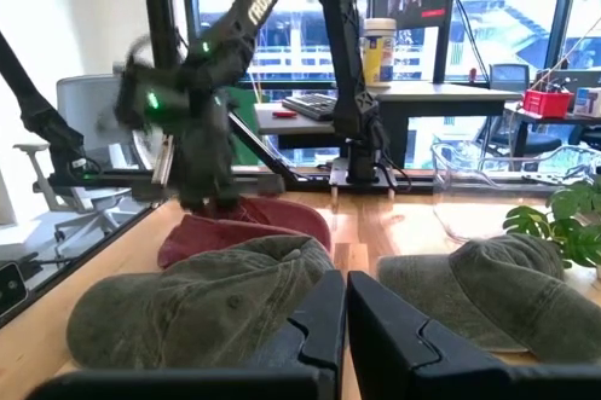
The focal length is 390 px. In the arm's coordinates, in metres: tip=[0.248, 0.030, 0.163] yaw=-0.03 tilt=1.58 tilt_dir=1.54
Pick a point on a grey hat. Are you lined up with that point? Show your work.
Grey hat: pixel (490, 289)
Where the gripper would land if it went straight down: below the picture
Offset right in the picture ≈ 0.154 m
Offset up in the picture ≈ 0.223 m
Picture right, in the arm's axes = (cos(yaw), sin(yaw)) = (cos(-0.03), sin(-0.03)) = (1.000, -0.030)
Picture up, in the arm's axes = (-sin(yaw), cos(yaw)) = (0.030, 1.000)
Move = offset right × picture right + offset up × picture up = 0.154 × (1.000, -0.030) + 0.223 × (0.030, 1.000) = (0.161, 0.218) m
Goal = tip + move = (0.248, 0.030) + (0.161, 0.218) = (0.409, 0.248) m
Length of the move = √(0.161² + 0.218²) = 0.271 m
Lined up (within 0.02 m)? 0.271 ≥ 0.02, so no
